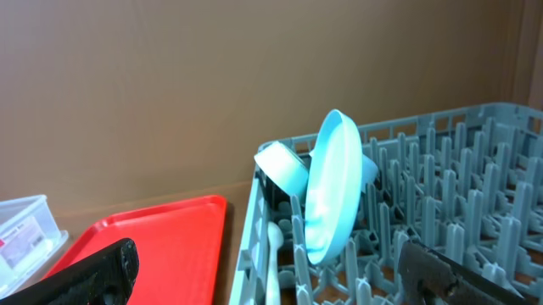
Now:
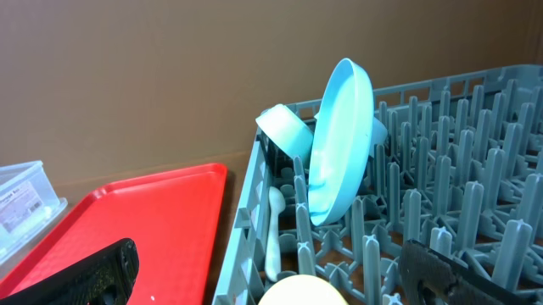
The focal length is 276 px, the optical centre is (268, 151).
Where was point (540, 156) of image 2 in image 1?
[517, 191]
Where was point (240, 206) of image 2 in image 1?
[242, 247]
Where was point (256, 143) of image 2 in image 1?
[255, 181]
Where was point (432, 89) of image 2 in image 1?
[418, 124]
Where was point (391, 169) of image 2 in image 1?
[381, 209]
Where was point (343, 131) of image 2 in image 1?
[336, 171]
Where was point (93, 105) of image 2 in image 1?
[97, 139]
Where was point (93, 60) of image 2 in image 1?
[99, 97]
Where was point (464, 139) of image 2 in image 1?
[447, 178]
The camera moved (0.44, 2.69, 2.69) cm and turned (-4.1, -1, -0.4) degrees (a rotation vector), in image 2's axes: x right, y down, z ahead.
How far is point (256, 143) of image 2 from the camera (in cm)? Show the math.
Same point in image 1: (255, 181)
Lens distortion: small
With the camera's turn undone = (255, 181) rotated by (4.1, 1, 0.4) degrees = (260, 161)
Shift in y = 161 - 143 = 18 px
Pixels from centre = 161 - 151 = 10 px
Depth = (focal length * move down - pixels from centre * move ahead) / shift = (276 * 2.69 - 10 * 2.69) / 18 = (742.44 - 26.9) / 18 = 715.54 / 18 = 39.8 cm
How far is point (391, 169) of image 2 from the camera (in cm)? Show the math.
Same point in image 1: (381, 209)
Lens distortion: small
With the camera's turn undone = (381, 209) rotated by (4.1, 1, 0.4) degrees = (385, 190)
Shift in y = 190 - 169 = 21 px
Pixels from centre = 190 - 151 = 39 px
Depth = (focal length * move down - pixels from centre * move ahead) / shift = (276 * 2.69 - 39 * 2.69) / 21 = (742.44 - 104.91) / 21 = 637.53 / 21 = 30.4 cm
